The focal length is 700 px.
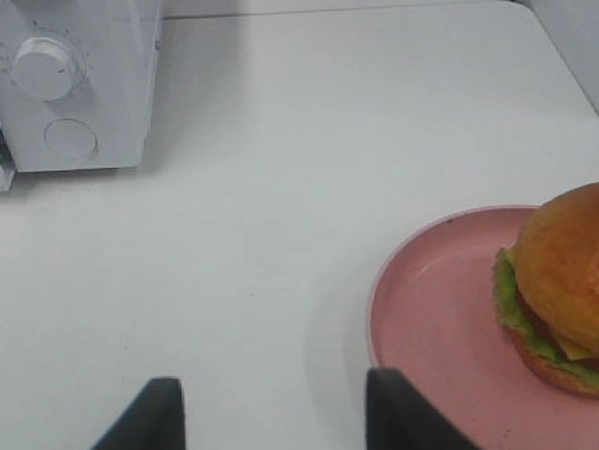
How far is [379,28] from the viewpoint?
66.0 centimetres

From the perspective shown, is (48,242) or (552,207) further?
(48,242)

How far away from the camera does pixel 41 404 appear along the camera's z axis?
39.1 cm

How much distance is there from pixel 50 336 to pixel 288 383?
0.150 m

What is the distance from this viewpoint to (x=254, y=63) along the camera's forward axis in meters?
0.623

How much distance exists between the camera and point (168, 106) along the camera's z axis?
0.579 m

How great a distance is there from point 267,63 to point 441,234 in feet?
0.827

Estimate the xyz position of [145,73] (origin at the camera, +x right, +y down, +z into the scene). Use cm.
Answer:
(-11.6, -11.4, 52.6)

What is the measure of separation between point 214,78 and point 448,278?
10.99 inches

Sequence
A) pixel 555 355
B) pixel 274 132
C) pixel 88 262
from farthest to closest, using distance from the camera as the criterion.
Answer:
pixel 274 132
pixel 88 262
pixel 555 355

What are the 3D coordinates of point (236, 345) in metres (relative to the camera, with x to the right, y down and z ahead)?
(-0.038, 0.073, 0.420)

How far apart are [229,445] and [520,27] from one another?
48.0 cm

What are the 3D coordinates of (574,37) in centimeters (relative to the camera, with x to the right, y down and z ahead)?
(23.1, -15.8, 60.9)

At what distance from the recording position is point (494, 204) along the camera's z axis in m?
0.503

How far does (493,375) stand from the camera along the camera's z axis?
1.339 feet

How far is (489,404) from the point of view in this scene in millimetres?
395

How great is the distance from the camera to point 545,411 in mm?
393

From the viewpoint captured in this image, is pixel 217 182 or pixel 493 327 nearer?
pixel 493 327

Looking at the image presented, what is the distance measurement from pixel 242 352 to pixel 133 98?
7.46 inches

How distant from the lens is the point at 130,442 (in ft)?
0.301

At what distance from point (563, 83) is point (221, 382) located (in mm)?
394

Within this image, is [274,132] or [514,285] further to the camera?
[274,132]

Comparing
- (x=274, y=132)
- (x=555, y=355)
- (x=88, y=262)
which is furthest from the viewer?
(x=274, y=132)
